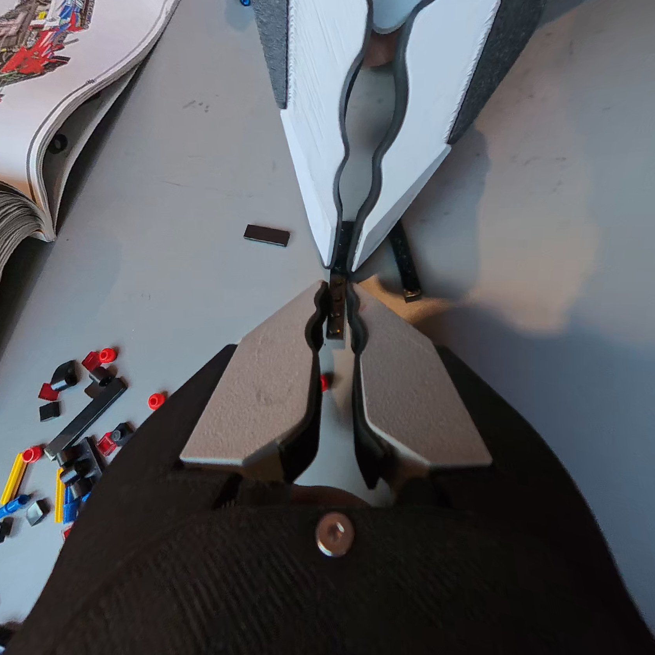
> Which is closer to the camera if you compare point (309, 189) and point (616, 146)?
point (309, 189)
> Verify: point (454, 178) has smaller depth from the camera than point (460, 132). (Y/N)
N
> From this vantage point, how far off is point (125, 154)? Round it. Don't use digits.
twenty centimetres
> How far is point (616, 146) located from point (454, 178)? Round it. Don't use digits.
eight centimetres
> Is the camera closer to point (35, 144) than to point (579, 414)? (Y/N)
N
> need distance point (35, 144) to point (460, 132)
Round it. Don't use digits.
twenty-two centimetres
